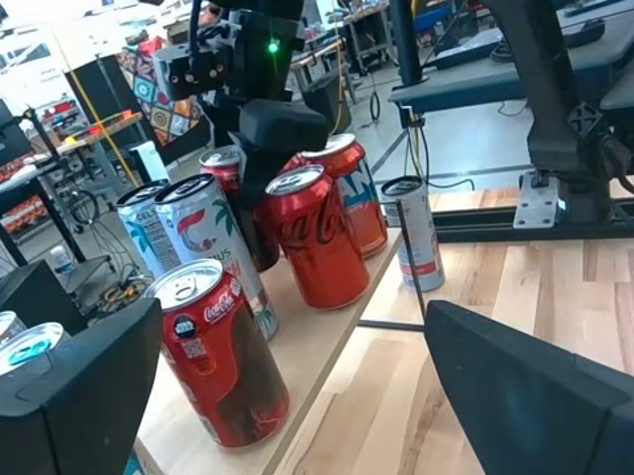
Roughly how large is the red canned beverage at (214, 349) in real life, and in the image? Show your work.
Real span ~ 12.6 cm
Edge pixels: (178, 267), (255, 441)
Apparent span = sqrt((255 - 178)**2 + (441 - 267)**2) = 190 px
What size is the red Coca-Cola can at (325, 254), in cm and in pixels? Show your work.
Real span ~ 13.0 cm
Edge pixels: (288, 171), (347, 304)
Apparent span = sqrt((347 - 288)**2 + (304 - 171)**2) = 145 px
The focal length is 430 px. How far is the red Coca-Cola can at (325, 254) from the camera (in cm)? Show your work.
Depth = focal length * real span / apparent span = 430 * 13.0 / 145 = 38.6 cm
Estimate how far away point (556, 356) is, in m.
0.073
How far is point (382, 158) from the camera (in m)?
3.415
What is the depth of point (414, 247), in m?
0.557
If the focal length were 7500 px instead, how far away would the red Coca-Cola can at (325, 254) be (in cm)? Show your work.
Depth = focal length * real span / apparent span = 7500 * 13.0 / 145 = 672.4 cm
